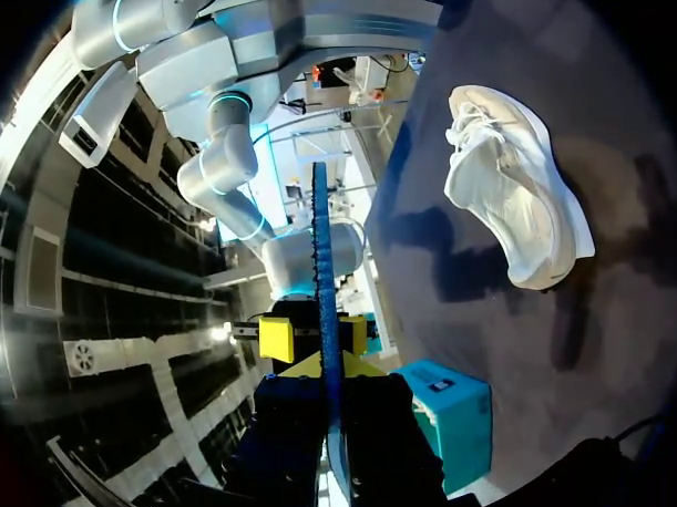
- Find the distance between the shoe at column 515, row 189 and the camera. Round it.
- 9 inches
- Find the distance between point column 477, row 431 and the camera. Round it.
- 13 inches
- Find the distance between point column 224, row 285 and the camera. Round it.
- 250 inches
